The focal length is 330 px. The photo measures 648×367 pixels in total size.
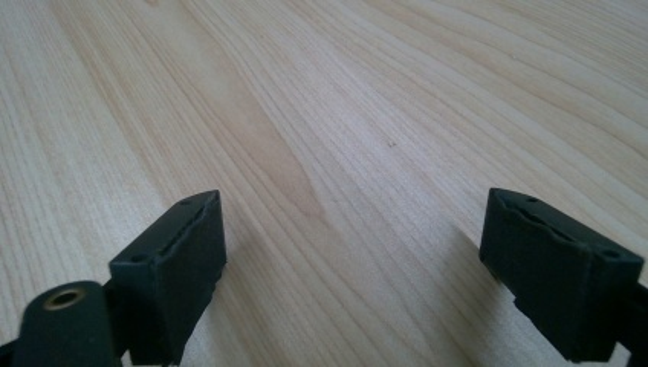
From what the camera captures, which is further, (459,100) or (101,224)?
(459,100)

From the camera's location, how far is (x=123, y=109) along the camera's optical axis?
0.13 meters

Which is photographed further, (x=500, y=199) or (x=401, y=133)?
(x=401, y=133)

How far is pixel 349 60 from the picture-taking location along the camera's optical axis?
0.14 m

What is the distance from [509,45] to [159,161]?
15.5cm

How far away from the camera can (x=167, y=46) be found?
5.85 inches

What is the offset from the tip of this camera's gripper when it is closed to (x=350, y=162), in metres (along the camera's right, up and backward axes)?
(0.001, 0.014, -0.005)

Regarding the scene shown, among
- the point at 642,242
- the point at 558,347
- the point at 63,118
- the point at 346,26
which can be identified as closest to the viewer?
the point at 558,347

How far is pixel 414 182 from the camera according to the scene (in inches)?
4.46

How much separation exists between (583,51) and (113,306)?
0.632 ft

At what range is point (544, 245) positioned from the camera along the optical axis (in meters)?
0.07

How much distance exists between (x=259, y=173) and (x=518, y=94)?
10.8 cm

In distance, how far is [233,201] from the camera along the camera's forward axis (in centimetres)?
11.0

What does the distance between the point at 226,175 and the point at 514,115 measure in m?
0.11

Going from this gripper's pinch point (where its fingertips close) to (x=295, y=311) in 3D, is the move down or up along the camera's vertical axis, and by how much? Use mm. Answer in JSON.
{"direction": "down", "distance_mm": 29}

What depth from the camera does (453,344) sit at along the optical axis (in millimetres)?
89

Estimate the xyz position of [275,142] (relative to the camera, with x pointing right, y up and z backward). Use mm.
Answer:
(-17, 15, -122)

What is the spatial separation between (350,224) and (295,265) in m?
0.02

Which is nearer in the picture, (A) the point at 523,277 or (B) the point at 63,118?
(A) the point at 523,277

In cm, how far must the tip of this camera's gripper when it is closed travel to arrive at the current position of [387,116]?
3.9

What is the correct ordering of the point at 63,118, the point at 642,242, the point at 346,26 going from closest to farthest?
the point at 642,242, the point at 63,118, the point at 346,26

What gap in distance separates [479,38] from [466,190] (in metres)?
0.08

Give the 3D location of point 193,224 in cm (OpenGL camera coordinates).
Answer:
(-2.8, -0.9, -7.2)

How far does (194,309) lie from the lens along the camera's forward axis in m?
0.07

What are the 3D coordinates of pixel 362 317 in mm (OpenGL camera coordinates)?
(11, -37, -92)

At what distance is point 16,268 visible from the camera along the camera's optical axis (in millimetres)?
99

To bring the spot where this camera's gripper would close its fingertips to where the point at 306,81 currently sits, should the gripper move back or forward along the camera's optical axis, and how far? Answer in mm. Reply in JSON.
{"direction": "forward", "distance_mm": 25}
